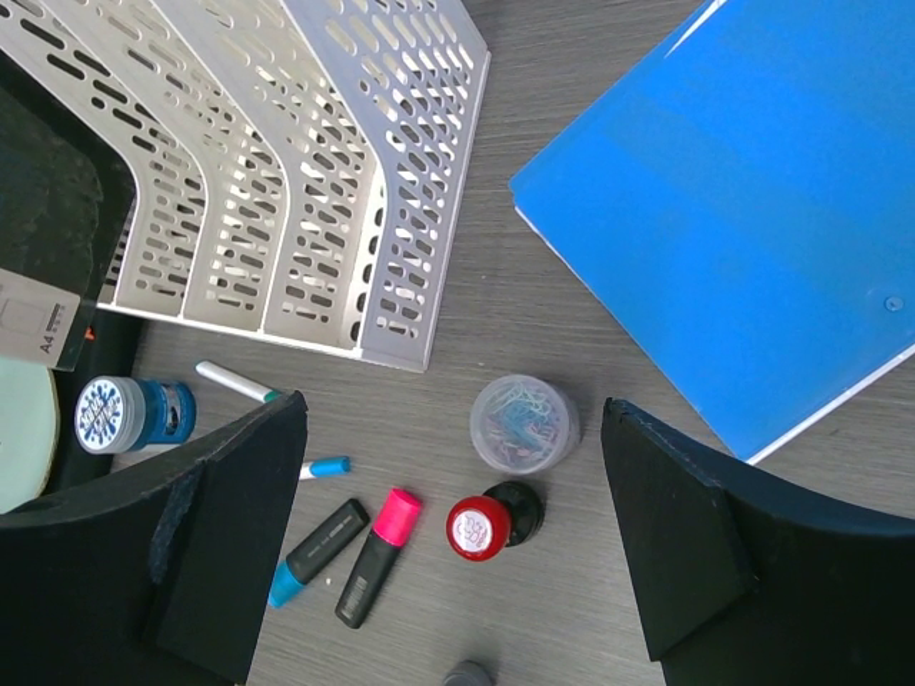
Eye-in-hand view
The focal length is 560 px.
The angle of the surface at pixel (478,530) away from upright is 88°.
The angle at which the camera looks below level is 65°.
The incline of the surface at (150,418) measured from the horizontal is 89°.
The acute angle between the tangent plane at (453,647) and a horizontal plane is 0°.
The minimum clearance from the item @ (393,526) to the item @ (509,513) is 0.054 m.
